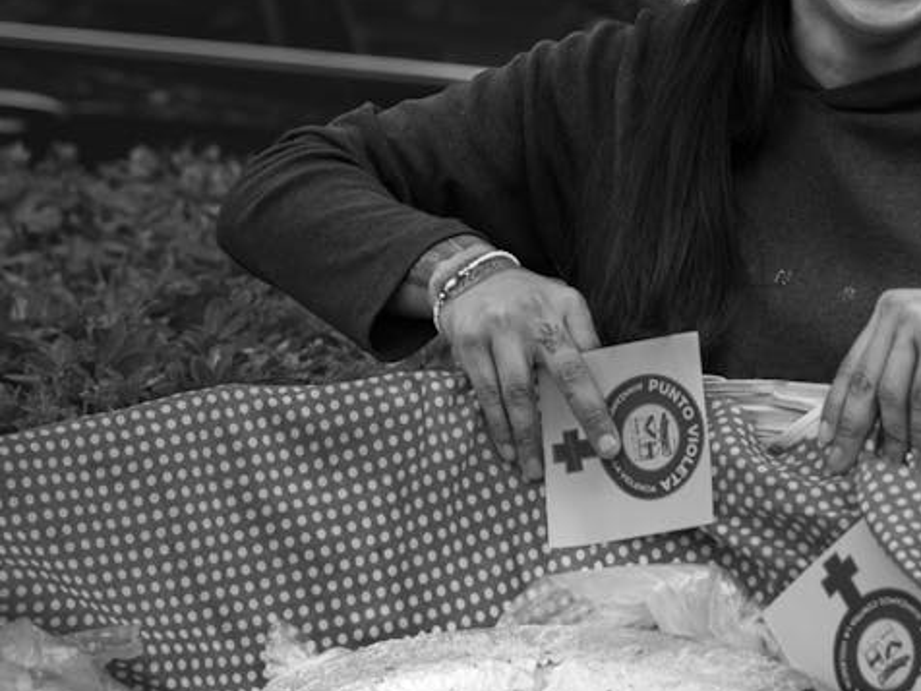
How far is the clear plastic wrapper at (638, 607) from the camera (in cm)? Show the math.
Endpoints: (504, 611), (776, 642)
Physical size ~ 25.8 cm
Size in the image = sqrt((776 - 504)**2 + (642 - 611)**2) = 274 px
Focal length ~ 2810 px
Distance = focal length * physical size / size in the image = 2810 * 25.8 / 274 = 264.6 cm
